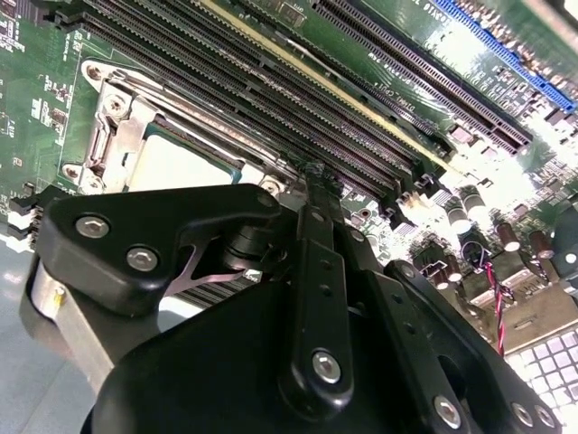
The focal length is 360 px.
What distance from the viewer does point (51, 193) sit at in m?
0.17

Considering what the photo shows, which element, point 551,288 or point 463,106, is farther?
point 551,288

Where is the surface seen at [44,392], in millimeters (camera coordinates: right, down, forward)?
(-112, 82, 164)

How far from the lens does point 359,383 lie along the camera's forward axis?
0.231 feet

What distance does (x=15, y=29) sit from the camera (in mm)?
130

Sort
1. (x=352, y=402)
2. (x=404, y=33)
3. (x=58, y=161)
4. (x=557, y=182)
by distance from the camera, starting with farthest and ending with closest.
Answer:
(x=58, y=161)
(x=557, y=182)
(x=404, y=33)
(x=352, y=402)

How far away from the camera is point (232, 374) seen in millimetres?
61

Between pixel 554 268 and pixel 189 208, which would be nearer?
pixel 189 208

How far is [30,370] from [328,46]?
192mm

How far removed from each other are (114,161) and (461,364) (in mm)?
149

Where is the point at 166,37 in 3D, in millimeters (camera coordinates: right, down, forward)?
(-42, -61, 122)

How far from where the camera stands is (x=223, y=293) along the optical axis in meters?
0.21

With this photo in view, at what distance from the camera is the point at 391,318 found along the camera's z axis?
0.08m

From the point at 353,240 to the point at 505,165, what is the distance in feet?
0.24

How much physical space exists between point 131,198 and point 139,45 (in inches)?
2.70

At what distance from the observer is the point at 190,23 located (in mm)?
118

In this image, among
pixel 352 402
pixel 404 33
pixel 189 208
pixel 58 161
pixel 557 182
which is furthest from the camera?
pixel 58 161

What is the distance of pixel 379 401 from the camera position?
0.225ft

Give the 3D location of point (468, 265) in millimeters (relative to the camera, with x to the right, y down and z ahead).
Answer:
(90, 25, 177)

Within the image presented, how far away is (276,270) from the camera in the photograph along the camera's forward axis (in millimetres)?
106

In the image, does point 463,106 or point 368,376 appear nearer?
point 368,376

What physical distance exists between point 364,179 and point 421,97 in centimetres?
3.8
